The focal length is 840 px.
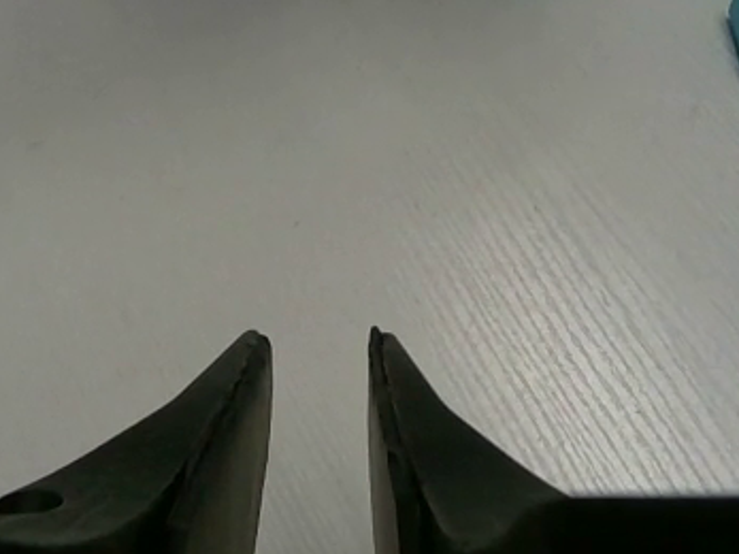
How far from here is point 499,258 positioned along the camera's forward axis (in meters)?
0.334

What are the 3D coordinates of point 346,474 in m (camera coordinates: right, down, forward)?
(-0.009, 0.075, 0.318)

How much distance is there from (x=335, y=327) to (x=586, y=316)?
98mm

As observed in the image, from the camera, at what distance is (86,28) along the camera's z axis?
0.408 m

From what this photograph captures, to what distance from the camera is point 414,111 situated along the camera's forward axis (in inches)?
14.20

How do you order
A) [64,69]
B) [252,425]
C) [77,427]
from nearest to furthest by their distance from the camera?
[252,425] < [77,427] < [64,69]

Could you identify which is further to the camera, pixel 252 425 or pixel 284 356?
pixel 284 356

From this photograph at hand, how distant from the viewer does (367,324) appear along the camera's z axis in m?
0.334

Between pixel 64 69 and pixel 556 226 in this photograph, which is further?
pixel 64 69

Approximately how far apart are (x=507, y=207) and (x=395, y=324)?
0.066m

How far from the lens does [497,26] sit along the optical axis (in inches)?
14.43

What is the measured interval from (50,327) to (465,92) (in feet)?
0.677

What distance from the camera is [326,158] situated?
361mm

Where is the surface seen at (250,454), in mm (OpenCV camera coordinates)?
(-19, 28, 131)

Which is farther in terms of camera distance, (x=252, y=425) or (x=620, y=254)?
(x=620, y=254)

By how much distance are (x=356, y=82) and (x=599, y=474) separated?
193mm

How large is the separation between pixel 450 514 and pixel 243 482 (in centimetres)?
5.9

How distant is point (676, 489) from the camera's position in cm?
29.6

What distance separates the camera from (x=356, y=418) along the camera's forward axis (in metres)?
0.323

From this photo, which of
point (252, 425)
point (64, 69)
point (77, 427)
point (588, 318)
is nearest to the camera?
point (252, 425)

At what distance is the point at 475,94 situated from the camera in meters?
0.358

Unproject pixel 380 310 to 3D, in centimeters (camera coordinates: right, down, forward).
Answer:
(0.4, 1.3, 33.5)

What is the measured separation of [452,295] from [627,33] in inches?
5.39
